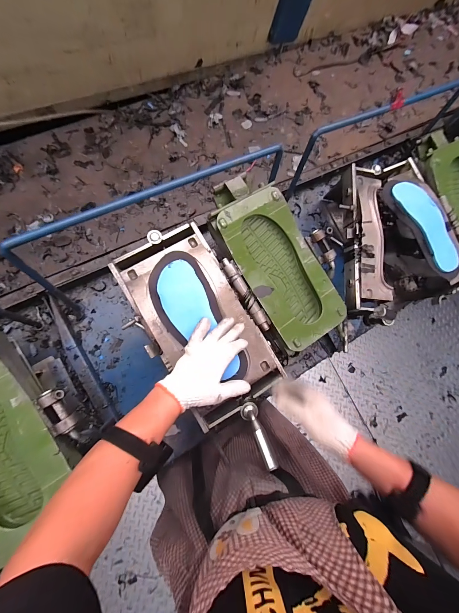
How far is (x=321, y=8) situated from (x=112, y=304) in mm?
1204

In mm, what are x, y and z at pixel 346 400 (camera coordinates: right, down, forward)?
(702, 564, 1484)

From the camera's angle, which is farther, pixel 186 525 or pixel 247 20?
pixel 247 20

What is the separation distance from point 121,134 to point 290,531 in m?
1.048

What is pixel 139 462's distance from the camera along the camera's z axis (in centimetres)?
31.8

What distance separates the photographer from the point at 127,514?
1145mm

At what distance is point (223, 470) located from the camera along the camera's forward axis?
52.0 centimetres

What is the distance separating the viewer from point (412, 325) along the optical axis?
169.9 cm

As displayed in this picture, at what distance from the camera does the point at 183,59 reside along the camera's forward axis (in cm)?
78.4

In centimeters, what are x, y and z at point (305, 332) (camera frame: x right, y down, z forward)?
(16.6, 5.5, 53.6)

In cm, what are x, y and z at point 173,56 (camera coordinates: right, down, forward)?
(-17.2, -76.8, 75.9)

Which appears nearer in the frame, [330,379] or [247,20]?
[247,20]

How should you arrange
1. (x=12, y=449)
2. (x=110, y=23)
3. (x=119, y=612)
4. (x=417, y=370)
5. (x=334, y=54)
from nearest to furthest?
(x=12, y=449), (x=110, y=23), (x=334, y=54), (x=119, y=612), (x=417, y=370)

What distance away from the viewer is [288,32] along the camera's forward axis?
2.865 feet

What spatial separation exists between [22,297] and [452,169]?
1.179 metres

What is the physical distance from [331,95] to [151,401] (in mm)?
1184

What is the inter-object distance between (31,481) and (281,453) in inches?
18.60

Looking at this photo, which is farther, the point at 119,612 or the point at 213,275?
the point at 119,612

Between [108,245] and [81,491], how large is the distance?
629 mm

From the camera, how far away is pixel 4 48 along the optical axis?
22.58 inches

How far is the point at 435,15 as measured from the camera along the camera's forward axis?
1077 mm

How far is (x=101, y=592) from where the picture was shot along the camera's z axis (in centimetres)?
106.0

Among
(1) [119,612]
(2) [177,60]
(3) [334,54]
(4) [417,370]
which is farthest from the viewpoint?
(4) [417,370]
